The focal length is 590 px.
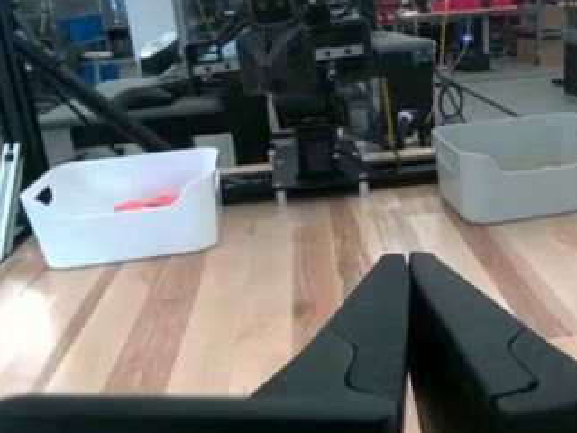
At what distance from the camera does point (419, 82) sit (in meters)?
1.441

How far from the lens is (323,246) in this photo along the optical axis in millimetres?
621

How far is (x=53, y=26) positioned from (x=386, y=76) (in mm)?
3906

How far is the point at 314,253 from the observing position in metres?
0.604

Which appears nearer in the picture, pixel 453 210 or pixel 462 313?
pixel 462 313

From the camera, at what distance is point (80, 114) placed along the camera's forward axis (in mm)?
1055

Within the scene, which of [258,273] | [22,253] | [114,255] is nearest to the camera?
[258,273]

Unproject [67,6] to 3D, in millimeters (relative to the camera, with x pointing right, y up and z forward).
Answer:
(-1632, 1571, 4467)

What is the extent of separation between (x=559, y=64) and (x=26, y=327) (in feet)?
16.970

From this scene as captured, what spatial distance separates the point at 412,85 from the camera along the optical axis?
1445mm

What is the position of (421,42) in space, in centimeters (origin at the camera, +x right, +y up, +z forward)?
(27.1, 35.4, 115.3)

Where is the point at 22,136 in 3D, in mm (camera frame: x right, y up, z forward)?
(-323, 100, 751)

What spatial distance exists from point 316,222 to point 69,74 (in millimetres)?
360

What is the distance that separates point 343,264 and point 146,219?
20.9 centimetres

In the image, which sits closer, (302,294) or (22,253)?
(302,294)

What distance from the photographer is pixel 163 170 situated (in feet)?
2.419

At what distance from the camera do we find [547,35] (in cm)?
471.9

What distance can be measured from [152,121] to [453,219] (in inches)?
26.65

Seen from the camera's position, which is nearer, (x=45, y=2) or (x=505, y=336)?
(x=505, y=336)

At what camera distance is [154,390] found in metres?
0.426

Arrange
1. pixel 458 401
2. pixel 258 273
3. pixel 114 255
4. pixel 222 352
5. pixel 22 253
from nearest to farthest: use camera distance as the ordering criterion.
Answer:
pixel 458 401, pixel 222 352, pixel 258 273, pixel 114 255, pixel 22 253

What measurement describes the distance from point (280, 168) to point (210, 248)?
0.200 m

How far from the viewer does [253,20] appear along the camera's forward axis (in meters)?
0.583
